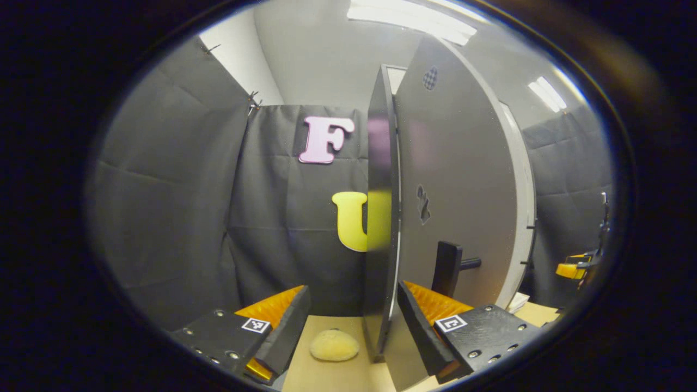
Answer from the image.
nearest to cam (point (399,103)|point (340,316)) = point (399,103)
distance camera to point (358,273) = 87 cm
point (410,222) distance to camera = 33 cm
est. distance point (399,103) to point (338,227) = 70 cm
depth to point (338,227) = 88 cm
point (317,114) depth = 99 cm
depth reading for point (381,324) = 34 cm
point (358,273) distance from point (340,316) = 36 cm
